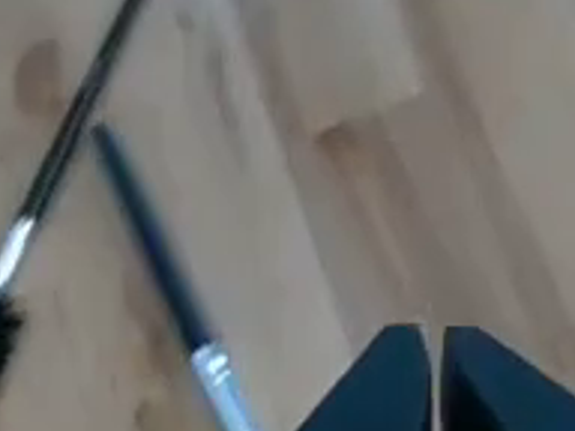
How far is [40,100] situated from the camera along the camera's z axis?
309 mm

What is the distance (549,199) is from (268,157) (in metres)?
0.08

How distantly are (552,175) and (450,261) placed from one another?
0.04 m

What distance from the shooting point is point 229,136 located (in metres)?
0.28

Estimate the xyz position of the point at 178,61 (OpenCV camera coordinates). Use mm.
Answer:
(-33, -48, 302)

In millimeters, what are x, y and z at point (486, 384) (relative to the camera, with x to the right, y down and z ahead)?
(18, 15, 87)

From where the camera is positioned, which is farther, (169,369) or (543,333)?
(169,369)

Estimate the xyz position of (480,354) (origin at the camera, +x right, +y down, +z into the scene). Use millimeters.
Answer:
(19, 14, 95)

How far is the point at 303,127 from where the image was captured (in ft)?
0.91

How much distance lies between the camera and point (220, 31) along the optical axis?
0.992 ft

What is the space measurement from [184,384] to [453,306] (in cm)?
7.1

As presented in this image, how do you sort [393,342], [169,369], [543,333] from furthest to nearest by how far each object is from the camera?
[169,369]
[543,333]
[393,342]

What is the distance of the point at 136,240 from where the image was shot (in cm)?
27.5

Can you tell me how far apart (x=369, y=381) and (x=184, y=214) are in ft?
0.63

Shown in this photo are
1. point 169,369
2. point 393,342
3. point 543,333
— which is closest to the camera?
point 393,342

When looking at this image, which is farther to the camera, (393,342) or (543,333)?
(543,333)

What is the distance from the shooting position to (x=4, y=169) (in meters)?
0.30

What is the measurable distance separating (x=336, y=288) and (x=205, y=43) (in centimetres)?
9.6

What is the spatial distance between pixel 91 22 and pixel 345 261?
12.6 cm

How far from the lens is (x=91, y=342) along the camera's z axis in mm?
264

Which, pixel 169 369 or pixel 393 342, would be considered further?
pixel 169 369

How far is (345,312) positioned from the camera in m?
0.25

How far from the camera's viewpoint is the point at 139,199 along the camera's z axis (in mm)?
279
